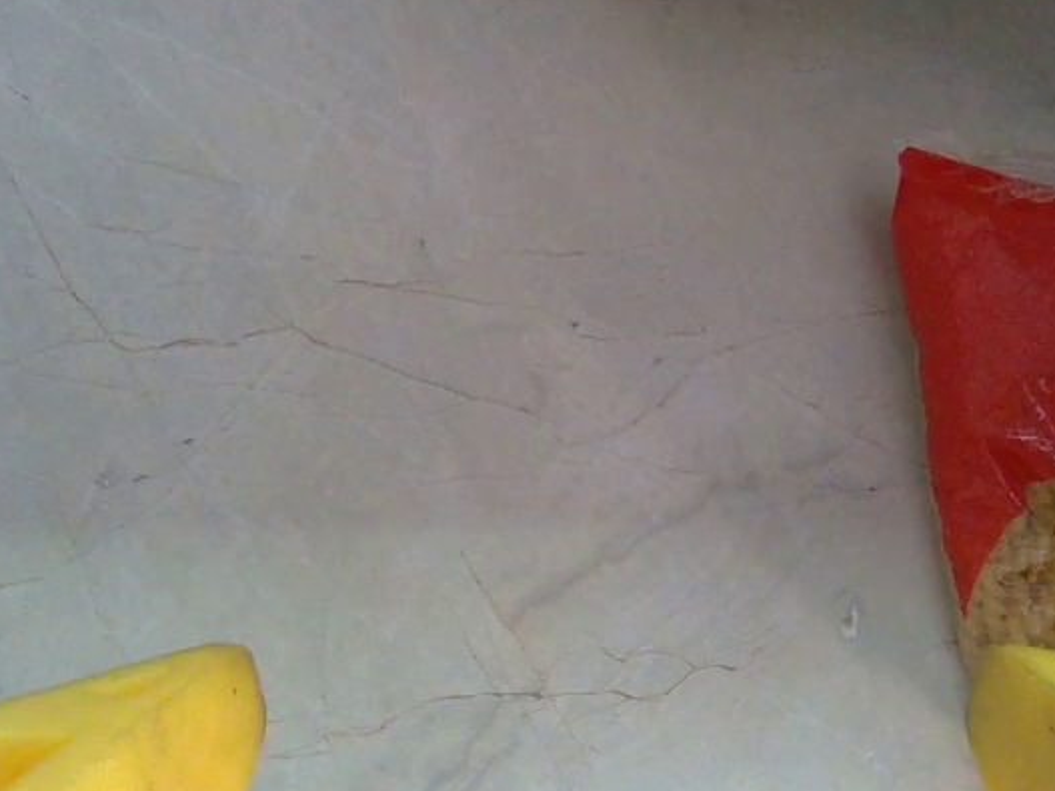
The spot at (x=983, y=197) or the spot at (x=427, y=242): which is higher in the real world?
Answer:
The spot at (x=983, y=197).
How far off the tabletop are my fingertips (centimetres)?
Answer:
9.6 cm.
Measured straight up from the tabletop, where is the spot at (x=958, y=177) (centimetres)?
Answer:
2.7 cm.
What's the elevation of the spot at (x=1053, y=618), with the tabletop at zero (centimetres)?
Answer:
2.4 cm.
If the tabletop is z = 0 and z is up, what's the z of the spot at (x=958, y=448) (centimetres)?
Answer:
1.8 cm.
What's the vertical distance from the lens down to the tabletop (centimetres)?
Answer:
18.9 cm.
